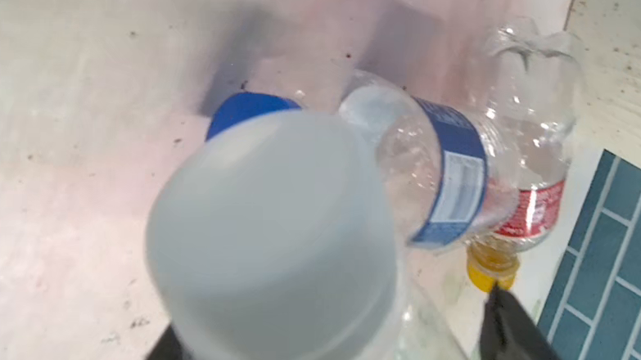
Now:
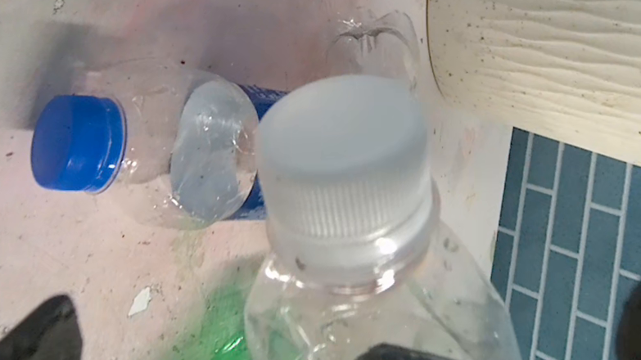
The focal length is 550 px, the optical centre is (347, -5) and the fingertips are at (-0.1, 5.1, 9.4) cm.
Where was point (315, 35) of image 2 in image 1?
[469, 40]
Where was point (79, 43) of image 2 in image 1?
[261, 26]
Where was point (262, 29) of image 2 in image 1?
[423, 28]
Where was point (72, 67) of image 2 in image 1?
[250, 52]
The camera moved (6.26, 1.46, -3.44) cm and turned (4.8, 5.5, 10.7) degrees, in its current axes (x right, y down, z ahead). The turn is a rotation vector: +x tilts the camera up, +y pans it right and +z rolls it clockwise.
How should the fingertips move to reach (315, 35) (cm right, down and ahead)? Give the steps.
Match in image 1: (469, 40)
Lens distortion: small
Corrected for the turn = (469, 40) rotated by (-4.8, -5.5, -10.7) degrees = (426, 67)
Shift in x = 426 - 315 = 111 px
Pixels from centre = 426 - 347 = 79 px
Depth = (focal length × move right - pixels from centre × move ahead) / shift = (550 × 6.26 - 79 × (-3.44)) / 111 = (3443 - (-271.76)) / 111 = 3714.76 / 111 = 33.5 cm
Right of the camera ≈ -1.9 cm
Down from the camera ≈ 2.2 cm
From the fingertips = (right, down, depth) - fingertips = (-1.9, 2.2, 33.5) - (-0.1, 5.1, 9.4) = (-1.8, -2.9, 24.1) cm
Between the fingers? no
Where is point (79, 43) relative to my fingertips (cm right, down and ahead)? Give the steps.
Match in image 1: (261, 26)
Lens distortion: small
Corrected for the turn = (261, 26) rotated by (-4.8, -5.5, -10.7) degrees = (217, 94)
Shift in x = 217 - 79 = 138 px
Pixels from centre = 217 - 347 = -130 px
Depth = (focal length × move right - pixels from centre × move ahead) / shift = (550 × 6.26 - (-130) × (-3.44)) / 138 = (3443 - 447.2) / 138 = 2995.8 / 138 = 21.7 cm
Right of the camera ≈ -10.5 cm
Down from the camera ≈ 1.7 cm
From the fingertips = (right, down, depth) - fingertips = (-10.5, 1.7, 21.7) - (-0.1, 5.1, 9.4) = (-10.4, -3.4, 12.3) cm
Between the fingers? no
